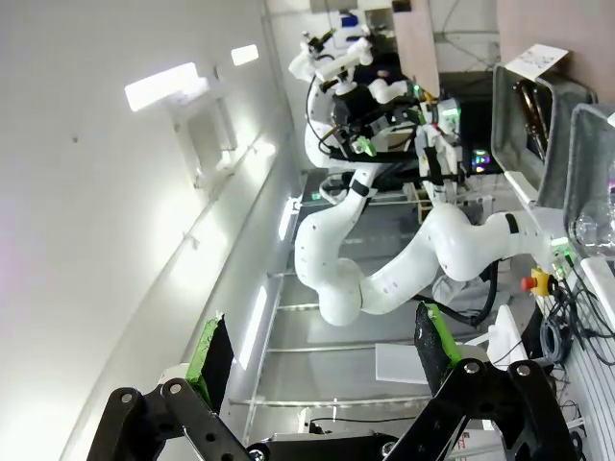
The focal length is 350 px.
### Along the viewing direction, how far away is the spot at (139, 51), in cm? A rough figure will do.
Roughly 201 cm

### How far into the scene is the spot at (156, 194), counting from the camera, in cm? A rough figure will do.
Roughly 216 cm

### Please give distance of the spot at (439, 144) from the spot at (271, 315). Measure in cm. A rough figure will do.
Roughly 228 cm

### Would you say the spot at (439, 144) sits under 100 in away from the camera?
Yes

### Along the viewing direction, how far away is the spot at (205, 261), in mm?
Roughly 2593 mm

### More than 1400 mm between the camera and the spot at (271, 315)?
Yes

